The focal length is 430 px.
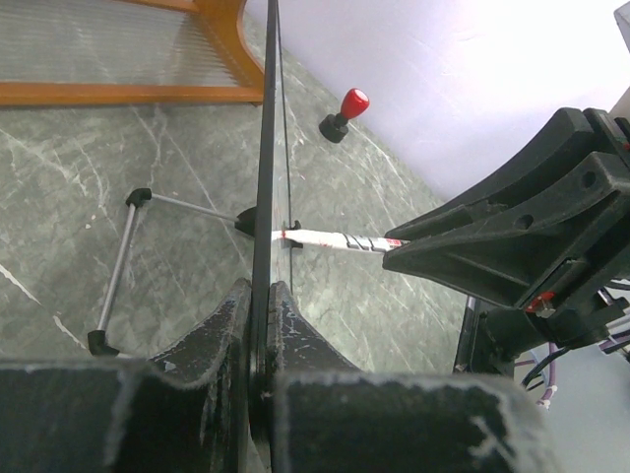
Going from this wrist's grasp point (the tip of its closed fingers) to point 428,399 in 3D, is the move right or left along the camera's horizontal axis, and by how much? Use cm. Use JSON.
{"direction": "right", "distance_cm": 2.7}

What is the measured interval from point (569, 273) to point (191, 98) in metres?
0.404

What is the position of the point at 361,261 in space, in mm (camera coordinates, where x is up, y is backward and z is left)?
(-30, -511, -54)

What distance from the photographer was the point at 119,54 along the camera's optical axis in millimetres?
460

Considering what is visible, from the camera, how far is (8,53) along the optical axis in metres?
0.366

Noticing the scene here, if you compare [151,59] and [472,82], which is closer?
[151,59]

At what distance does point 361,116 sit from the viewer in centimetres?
80.5

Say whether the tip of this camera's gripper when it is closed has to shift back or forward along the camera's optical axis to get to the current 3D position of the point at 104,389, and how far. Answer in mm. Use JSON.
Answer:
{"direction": "back", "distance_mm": 116}

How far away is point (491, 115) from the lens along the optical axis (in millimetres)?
718

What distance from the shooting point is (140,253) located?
13.19 inches

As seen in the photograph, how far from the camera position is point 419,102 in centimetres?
75.2

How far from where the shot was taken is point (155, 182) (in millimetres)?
387

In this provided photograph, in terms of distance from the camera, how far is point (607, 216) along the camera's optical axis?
199mm

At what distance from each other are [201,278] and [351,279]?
184mm

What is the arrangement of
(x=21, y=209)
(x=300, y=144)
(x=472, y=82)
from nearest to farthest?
(x=21, y=209) < (x=300, y=144) < (x=472, y=82)

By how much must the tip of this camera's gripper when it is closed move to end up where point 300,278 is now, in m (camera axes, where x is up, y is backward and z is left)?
(-0.024, -0.283, -0.003)

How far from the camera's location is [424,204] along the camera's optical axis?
0.705 metres

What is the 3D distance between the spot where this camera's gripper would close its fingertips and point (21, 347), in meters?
0.197

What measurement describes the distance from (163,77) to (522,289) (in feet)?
1.421

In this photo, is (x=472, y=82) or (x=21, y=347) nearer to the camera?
(x=21, y=347)

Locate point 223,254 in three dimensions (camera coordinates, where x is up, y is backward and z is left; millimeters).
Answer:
(-17, -388, 85)

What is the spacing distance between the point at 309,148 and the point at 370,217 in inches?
4.98

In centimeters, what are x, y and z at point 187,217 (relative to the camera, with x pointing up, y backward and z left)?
(1.8, -38.7, 11.9)

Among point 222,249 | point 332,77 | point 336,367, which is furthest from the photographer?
point 332,77

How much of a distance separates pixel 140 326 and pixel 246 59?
0.400m

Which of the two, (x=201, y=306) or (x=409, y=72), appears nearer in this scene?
(x=201, y=306)

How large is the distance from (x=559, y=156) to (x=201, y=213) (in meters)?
0.293
